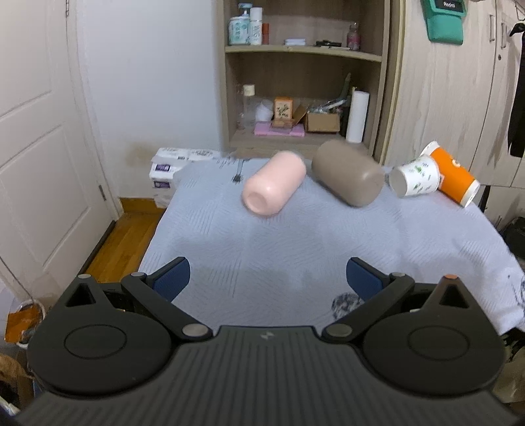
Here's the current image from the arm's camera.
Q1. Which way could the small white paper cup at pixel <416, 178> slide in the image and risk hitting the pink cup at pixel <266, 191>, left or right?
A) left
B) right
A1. A

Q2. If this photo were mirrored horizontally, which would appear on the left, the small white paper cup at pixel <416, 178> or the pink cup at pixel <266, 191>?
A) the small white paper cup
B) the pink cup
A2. A

